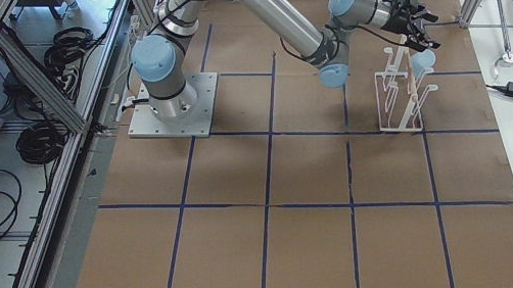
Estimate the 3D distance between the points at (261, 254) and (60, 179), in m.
1.379
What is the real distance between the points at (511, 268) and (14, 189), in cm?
209.8
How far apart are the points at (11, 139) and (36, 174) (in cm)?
27.1
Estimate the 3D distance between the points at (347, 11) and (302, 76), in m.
0.366
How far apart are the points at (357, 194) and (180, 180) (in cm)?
51.7
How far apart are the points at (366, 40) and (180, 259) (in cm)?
96.5
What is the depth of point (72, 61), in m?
2.197
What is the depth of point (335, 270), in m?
0.974
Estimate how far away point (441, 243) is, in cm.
100.4
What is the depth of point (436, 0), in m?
1.485
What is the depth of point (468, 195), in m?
1.070
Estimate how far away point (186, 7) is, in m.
1.009
